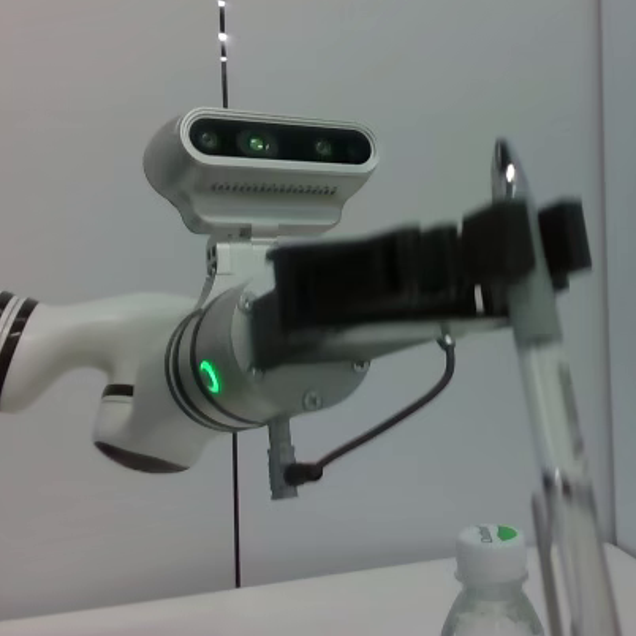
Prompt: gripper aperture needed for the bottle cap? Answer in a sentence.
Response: The bottle cap has a width of 30 mm.

